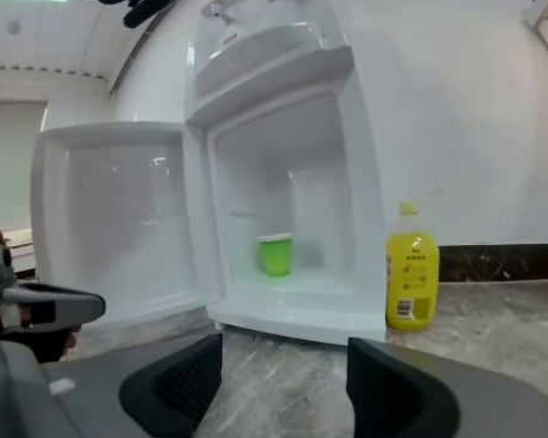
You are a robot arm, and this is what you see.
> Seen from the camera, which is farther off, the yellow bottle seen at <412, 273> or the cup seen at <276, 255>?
cup
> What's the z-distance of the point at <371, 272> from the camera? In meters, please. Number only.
0.212
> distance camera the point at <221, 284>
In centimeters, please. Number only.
32.2
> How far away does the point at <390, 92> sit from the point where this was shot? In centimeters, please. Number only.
43.3
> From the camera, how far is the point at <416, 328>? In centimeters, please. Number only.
21.3
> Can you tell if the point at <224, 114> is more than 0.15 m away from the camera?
yes
